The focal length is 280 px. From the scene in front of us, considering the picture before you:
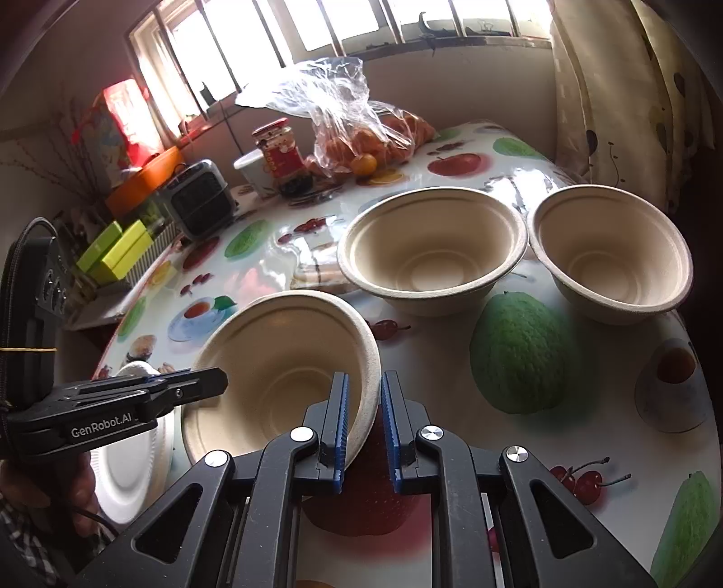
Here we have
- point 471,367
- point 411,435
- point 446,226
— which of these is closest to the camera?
point 411,435

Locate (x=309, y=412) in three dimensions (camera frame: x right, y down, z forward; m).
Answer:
(-0.018, 0.037, 0.092)

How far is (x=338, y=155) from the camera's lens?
39.7 cm

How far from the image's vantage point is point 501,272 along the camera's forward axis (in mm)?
132

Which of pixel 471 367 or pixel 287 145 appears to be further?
pixel 287 145

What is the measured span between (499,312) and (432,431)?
0.421 ft

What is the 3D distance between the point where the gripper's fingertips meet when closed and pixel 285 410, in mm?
78

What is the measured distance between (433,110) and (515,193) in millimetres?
391

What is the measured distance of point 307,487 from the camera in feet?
0.212

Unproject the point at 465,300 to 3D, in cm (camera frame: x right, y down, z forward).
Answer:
(5.9, -0.5, 14.9)

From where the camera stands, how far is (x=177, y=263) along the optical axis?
43.8 cm

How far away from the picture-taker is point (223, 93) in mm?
525

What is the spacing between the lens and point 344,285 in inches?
9.60

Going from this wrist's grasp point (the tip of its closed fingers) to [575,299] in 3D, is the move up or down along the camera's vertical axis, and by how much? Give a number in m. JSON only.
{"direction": "up", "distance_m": 0.041}

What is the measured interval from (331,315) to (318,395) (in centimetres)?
5.6

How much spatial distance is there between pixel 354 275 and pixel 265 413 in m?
0.112

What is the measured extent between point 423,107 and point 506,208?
49.6cm

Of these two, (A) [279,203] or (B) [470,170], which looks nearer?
(B) [470,170]

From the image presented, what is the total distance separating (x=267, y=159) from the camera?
0.392 metres

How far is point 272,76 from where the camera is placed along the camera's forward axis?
1.216ft

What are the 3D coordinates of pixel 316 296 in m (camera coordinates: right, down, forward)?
(-0.027, -0.007, 0.166)

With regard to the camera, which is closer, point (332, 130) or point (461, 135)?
point (332, 130)

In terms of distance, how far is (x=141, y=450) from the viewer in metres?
0.177

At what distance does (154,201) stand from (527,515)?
882 millimetres

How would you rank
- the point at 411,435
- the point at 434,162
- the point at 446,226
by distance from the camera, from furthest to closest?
the point at 434,162 > the point at 446,226 > the point at 411,435

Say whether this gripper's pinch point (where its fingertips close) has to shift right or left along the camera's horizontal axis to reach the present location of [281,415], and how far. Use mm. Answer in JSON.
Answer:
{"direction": "left", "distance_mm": 55}

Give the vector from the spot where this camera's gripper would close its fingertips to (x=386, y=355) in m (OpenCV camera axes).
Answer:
(0.016, -0.005, 0.056)
